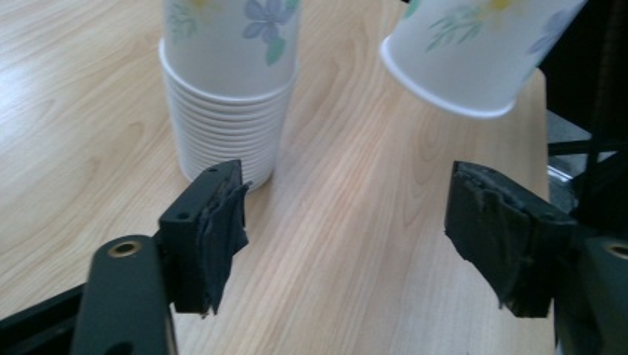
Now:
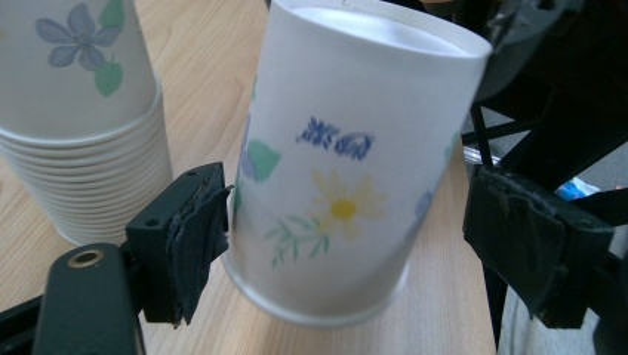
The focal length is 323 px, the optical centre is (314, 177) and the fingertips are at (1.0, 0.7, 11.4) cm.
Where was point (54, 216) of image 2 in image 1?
[189, 158]
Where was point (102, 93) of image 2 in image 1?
[267, 63]
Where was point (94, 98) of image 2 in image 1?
[259, 66]
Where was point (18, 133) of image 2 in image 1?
[193, 85]
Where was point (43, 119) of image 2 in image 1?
[219, 77]
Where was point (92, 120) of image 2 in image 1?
[253, 84]
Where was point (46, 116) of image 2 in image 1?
[223, 75]
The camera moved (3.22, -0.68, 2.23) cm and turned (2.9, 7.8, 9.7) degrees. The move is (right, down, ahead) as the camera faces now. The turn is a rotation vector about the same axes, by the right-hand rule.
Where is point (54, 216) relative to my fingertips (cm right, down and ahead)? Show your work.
In image 1: (189, 158)
Lens distortion: small
Corrected for the turn = (189, 158) rotated by (-2.9, -7.8, -9.7) degrees = (135, 200)
Parallax in x = 135 - 54 = 81 px
Pixels from centre = 135 - 314 = -179 px
Depth = (focal length · move right - pixels from centre · move ahead) / parallax = (323 · 3.22 - (-179) · 2.23) / 81 = (1040.06 - (-399.17)) / 81 = 1439.23 / 81 = 17.8 cm
Right of the camera ≈ -14.5 cm
Down from the camera ≈ 2.2 cm
Offset = (right, down, depth) - fingertips = (-14.5, 2.2, 17.8) - (1.0, 0.7, 11.4) = (-15.5, 1.5, 6.4) cm
Is that point where the fingertips would close? no
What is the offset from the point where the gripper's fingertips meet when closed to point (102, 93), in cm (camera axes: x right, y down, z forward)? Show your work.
In image 1: (267, 63)
Lens distortion: small
Corrected for the turn = (267, 63) rotated by (-2.9, -7.8, -9.7) degrees = (204, 91)
Parallax in x = 204 - 102 = 102 px
Pixels from centre = 204 - 314 = -110 px
Depth = (focal length · move right - pixels from centre · move ahead) / parallax = (323 · 3.22 - (-110) · 2.23) / 102 = (1040.06 - (-245.3)) / 102 = 1285.36 / 102 = 12.6 cm
Right of the camera = (x - centre x) · depth / focal length = (102 - 314) · 12.6 / 323 = -8.3 cm
Down from the camera = (y - centre y) · depth / focal length = (93 - 177) · 12.6 / 323 = -3.3 cm
Offset = (right, down, depth) - fingertips = (-8.3, -3.3, 12.6) - (1.0, 0.7, 11.4) = (-9.3, -4.0, 1.2) cm
Is that point where the fingertips would close? no
